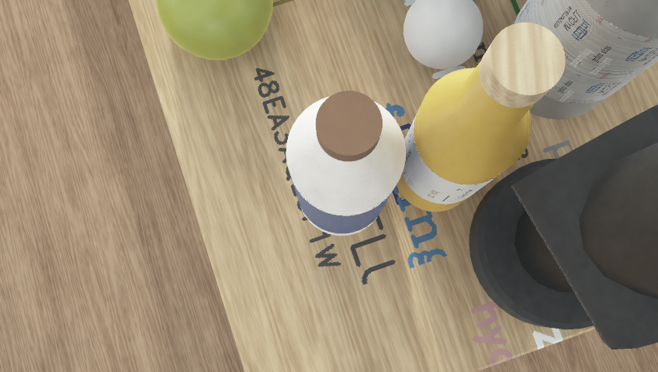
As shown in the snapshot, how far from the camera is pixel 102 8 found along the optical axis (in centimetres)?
123.6

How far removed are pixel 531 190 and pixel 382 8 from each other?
0.232 meters

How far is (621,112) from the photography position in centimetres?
49.2

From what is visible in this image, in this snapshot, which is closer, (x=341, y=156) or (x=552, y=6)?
(x=341, y=156)

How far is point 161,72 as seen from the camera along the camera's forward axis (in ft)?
1.634

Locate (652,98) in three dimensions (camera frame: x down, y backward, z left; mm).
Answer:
(-66, -494, -244)

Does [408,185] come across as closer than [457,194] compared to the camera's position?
No

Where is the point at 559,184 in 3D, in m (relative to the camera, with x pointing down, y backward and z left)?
(-0.001, -0.316, -0.111)

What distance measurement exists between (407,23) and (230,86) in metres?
0.140

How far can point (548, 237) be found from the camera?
33.7 centimetres

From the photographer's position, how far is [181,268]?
115.3cm

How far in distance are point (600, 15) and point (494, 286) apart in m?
0.186

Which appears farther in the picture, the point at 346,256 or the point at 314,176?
the point at 346,256

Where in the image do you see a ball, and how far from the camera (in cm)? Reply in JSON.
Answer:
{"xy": [443, 32], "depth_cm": 44.7}

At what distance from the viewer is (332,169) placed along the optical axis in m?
0.318

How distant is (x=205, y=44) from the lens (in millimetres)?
447

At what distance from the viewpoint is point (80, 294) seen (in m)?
1.145

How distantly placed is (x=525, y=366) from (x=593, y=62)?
85.3cm
